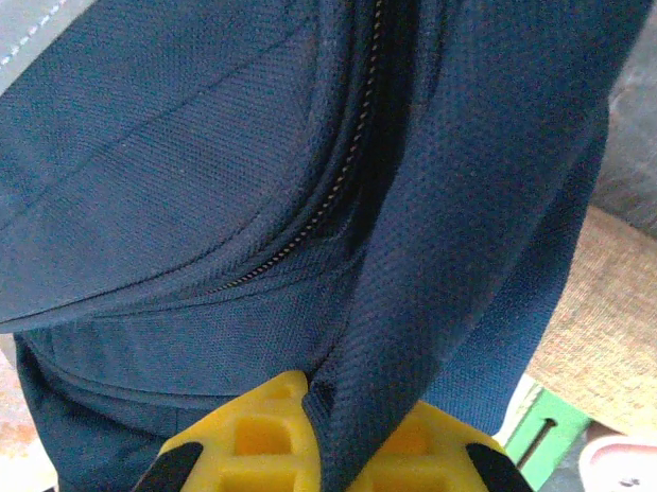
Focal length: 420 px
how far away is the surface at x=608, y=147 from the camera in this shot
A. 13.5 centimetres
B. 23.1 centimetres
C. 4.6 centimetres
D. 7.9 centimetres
A. 13.5 centimetres

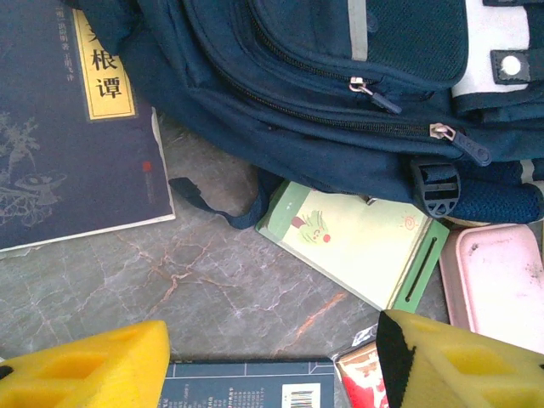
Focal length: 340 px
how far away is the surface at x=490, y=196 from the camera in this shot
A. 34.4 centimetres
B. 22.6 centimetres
B. 22.6 centimetres

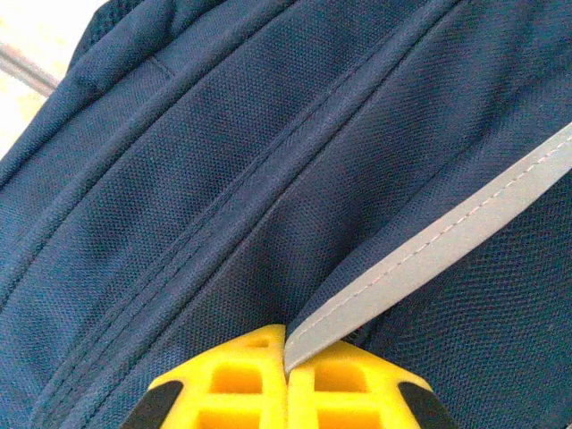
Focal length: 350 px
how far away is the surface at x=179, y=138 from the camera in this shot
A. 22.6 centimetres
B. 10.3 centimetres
B. 10.3 centimetres

